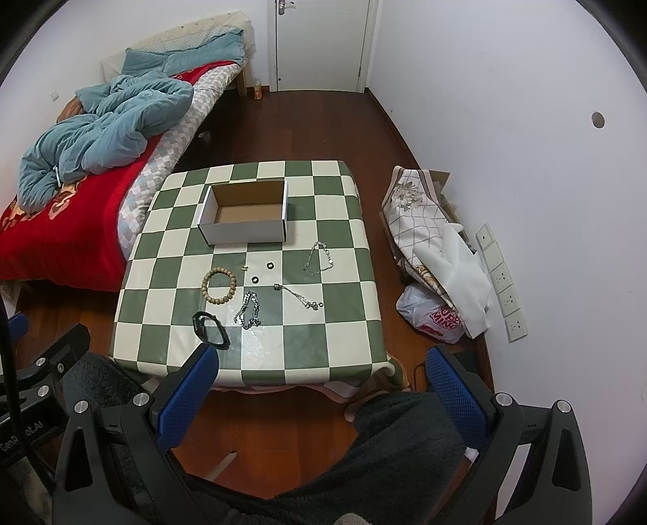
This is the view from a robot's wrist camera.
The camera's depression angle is 58°.
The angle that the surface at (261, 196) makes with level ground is 86°.
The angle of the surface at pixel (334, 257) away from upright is 90°.
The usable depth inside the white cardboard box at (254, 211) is 67 mm.
